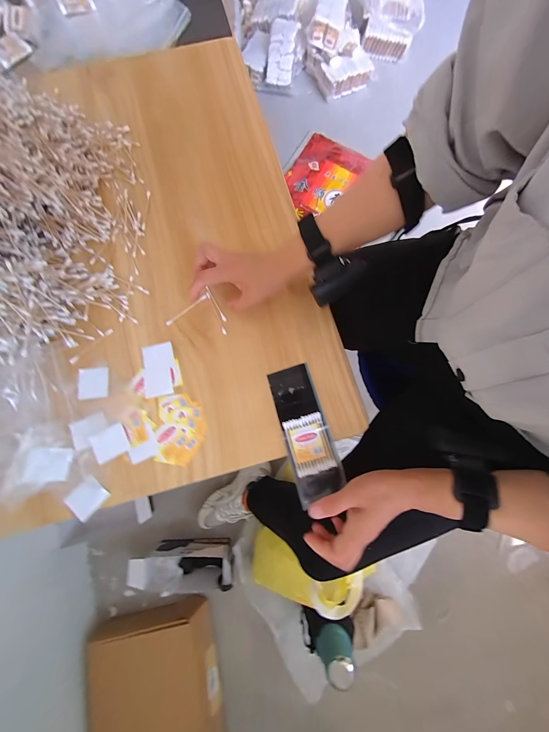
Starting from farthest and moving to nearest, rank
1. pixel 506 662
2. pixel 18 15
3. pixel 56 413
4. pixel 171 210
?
pixel 506 662
pixel 18 15
pixel 171 210
pixel 56 413

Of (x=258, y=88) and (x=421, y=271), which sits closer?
(x=421, y=271)

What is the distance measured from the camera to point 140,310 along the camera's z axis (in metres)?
0.381

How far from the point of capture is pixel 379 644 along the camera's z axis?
695 mm

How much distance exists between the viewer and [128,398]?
1.161 ft

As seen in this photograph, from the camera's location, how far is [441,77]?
0.686ft

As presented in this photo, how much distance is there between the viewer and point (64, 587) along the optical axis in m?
1.146

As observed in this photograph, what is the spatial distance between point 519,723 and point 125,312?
1.481m

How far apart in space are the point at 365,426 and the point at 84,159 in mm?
643

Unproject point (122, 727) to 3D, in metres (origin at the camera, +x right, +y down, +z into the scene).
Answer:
(-0.447, 1.065, 0.748)

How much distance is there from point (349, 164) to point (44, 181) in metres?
1.115

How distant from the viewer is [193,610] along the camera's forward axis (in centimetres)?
72.9

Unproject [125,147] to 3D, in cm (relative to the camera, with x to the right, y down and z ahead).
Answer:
(-26.1, -38.3, 44.6)

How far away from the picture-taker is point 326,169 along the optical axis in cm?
106.6

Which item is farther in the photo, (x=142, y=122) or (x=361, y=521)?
(x=142, y=122)

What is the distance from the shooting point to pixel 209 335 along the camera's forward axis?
37.0cm

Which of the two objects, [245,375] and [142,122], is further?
[142,122]

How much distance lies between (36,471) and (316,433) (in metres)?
0.353

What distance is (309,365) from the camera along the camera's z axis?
1.193 feet

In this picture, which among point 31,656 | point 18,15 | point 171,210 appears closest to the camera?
point 171,210

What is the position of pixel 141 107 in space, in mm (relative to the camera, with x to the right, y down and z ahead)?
(-251, -487, 479)

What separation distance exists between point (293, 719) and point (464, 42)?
1.431 meters

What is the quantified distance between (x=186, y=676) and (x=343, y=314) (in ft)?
4.202
